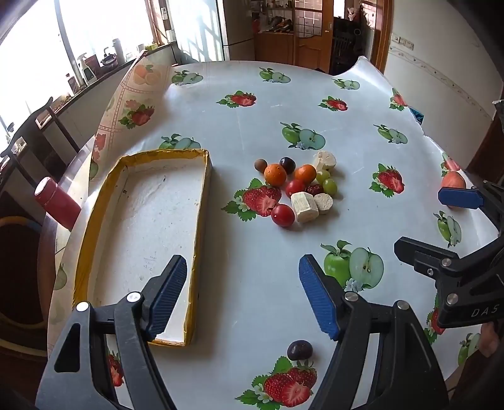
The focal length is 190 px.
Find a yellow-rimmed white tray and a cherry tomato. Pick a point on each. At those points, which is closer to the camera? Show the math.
Yellow-rimmed white tray: at (147, 214), depth ≈ 30.0 cm
Cherry tomato: at (282, 215), depth ≈ 25.8 cm
Comparison: 25.8 < 30.0
Closer to the camera: cherry tomato
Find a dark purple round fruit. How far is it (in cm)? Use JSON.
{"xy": [300, 349], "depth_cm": 15.9}
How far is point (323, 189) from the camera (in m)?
0.286
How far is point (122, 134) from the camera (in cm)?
38.6
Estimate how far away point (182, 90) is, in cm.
43.3
